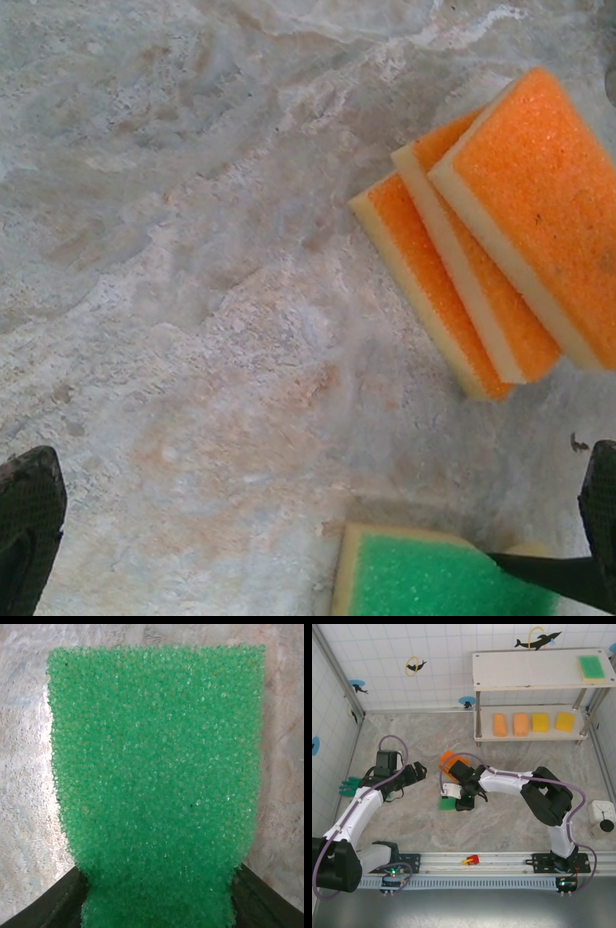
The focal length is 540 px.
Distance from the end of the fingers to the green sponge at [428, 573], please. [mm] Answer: ~164 mm
